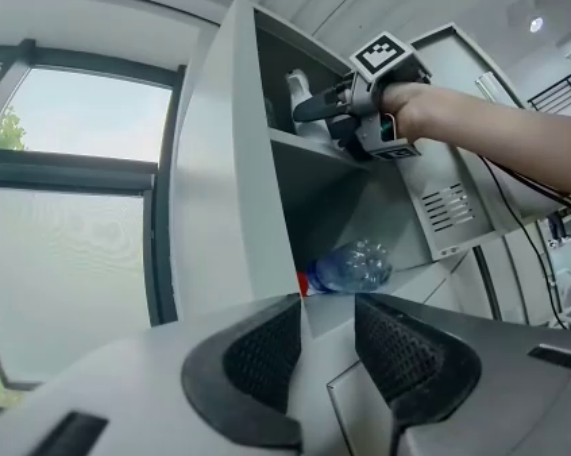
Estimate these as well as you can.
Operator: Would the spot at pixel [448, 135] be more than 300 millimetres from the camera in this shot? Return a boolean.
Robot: False
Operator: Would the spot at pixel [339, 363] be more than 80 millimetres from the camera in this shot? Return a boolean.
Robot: True
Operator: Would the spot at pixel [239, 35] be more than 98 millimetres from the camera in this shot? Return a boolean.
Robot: True
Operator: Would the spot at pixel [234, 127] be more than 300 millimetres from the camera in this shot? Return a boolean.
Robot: False
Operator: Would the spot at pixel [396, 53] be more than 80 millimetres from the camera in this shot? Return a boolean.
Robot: True
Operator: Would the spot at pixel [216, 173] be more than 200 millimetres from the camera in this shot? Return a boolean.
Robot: False
